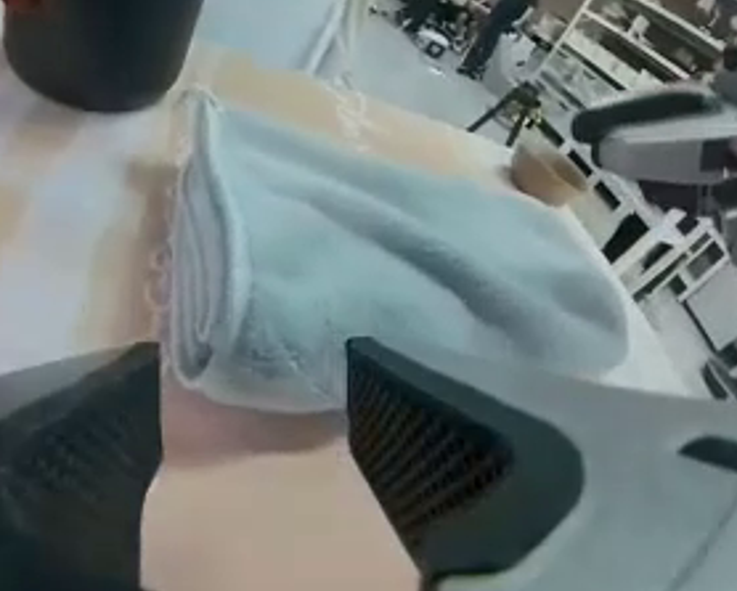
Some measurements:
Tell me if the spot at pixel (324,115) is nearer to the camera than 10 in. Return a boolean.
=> False
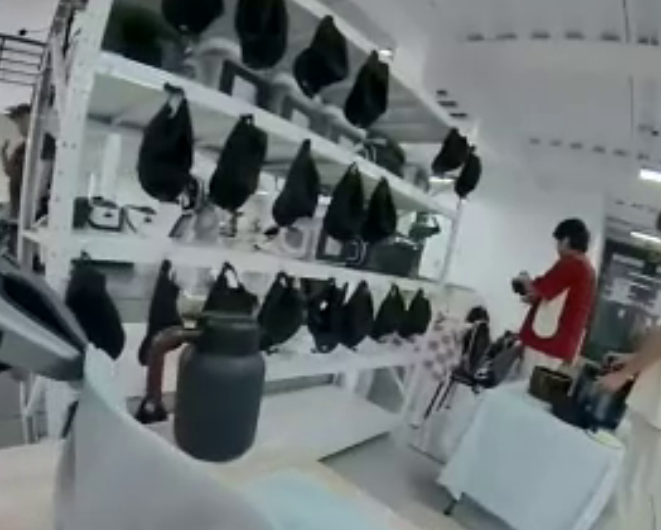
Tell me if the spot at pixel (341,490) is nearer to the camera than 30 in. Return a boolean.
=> True
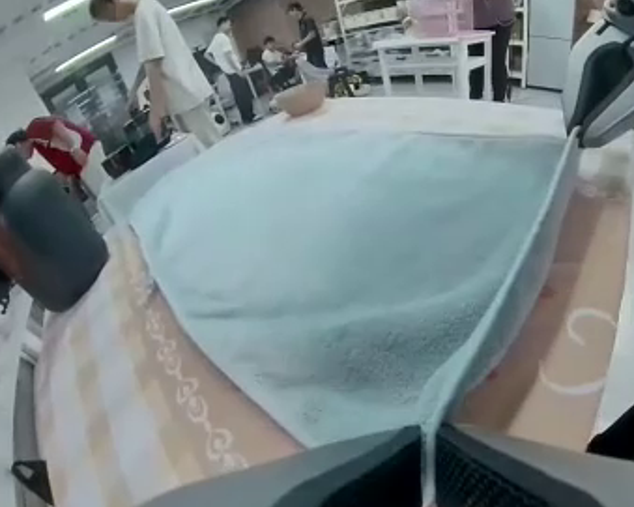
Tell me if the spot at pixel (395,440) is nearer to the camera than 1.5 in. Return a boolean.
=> False
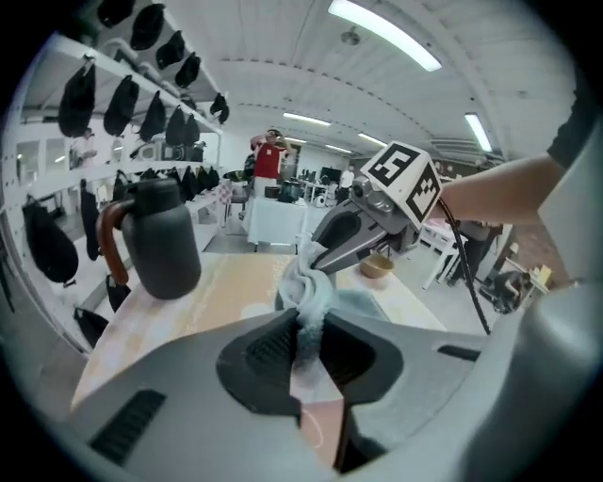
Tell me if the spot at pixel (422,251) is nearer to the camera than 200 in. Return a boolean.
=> True
